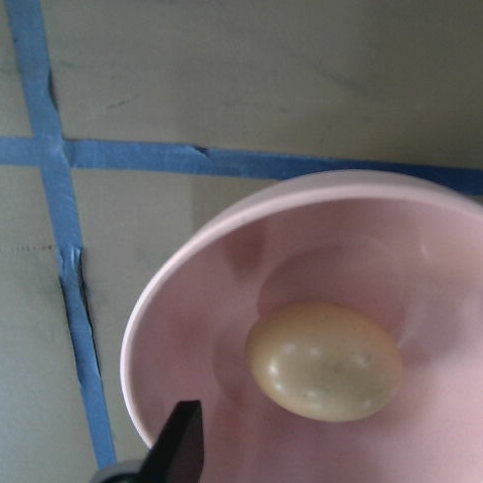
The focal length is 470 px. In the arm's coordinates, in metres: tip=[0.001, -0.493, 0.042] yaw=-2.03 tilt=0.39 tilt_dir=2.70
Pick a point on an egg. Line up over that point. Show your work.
Egg: pixel (324, 361)
Spot straight below the gripper: (340, 401)
Offset right in the picture ≈ -0.006 m
Offset up in the picture ≈ 0.015 m
Picture right, in the arm's axes = (cos(yaw), sin(yaw)) = (cos(-2.03), sin(-2.03)) = (-0.443, -0.896)
Picture up, in the arm's axes = (-sin(yaw), cos(yaw)) = (0.896, -0.443)
Move = offset right · picture right + offset up · picture up = -0.006 · (-0.443, -0.896) + 0.015 · (0.896, -0.443) = (0.016, -0.001) m
New position = tip + move = (0.001, -0.493) + (0.016, -0.001) = (0.017, -0.494) m
Length of the move = √(0.016² + (-0.001)²) = 0.016 m
Lined up to begin with (within 0.02 m)? 0.016 < 0.02, so yes
